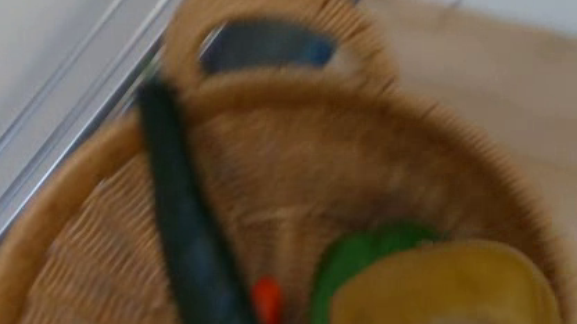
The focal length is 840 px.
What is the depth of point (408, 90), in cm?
45.4
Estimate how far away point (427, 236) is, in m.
0.355
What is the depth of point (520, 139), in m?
0.429
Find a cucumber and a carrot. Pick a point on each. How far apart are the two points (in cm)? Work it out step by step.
Cucumber: at (205, 273), depth ≈ 38.1 cm
Carrot: at (269, 305), depth ≈ 40.1 cm
Gap across the image ≈ 3.3 cm
Depth gap = 40.1 - 38.1 = 2.0 cm
Distance = sqrt(gap across the image^2 + depth gap^2) = sqrt(3.3^2 + 2.0^2) = 3.9 cm
